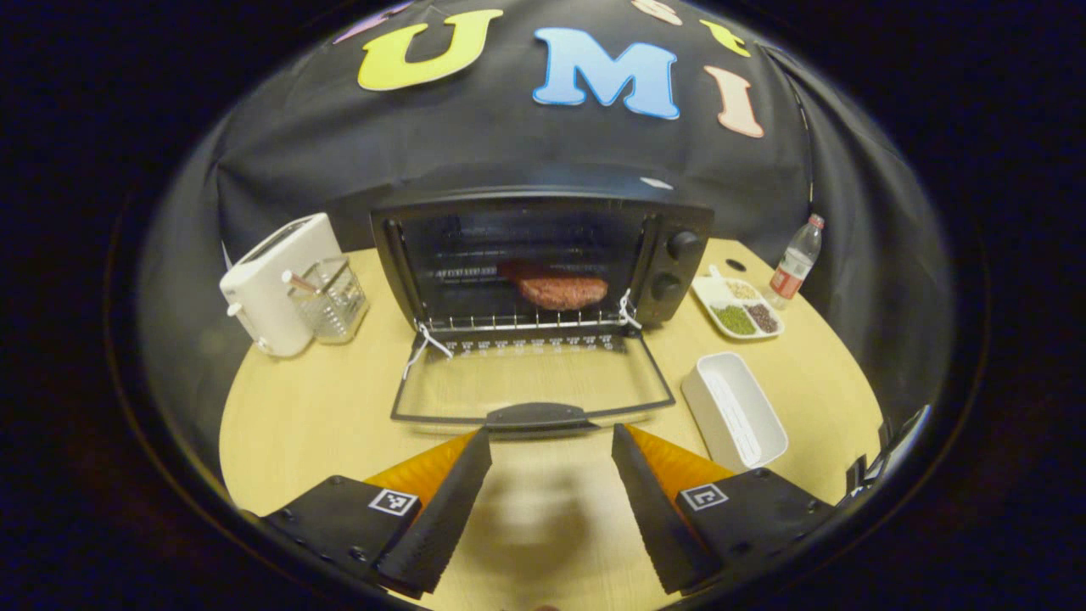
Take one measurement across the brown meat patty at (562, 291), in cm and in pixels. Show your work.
True span ≈ 11.3 cm
Endpoints: (509, 279), (602, 300)
Span in pixels = √((602 - 509)² + (300 - 279)²) = 95 px
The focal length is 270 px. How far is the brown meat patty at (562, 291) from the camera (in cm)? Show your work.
Distance from the camera = focal length · true span / span in pixels = 270 · 11.3 / 95 = 32.1 cm
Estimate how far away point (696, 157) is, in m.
0.499
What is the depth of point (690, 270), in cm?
28.8
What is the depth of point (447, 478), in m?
0.088
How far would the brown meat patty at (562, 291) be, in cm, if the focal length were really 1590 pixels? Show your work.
Distance from the camera = focal length · true span / span in pixels = 1590 · 11.3 / 95 = 189.1 cm
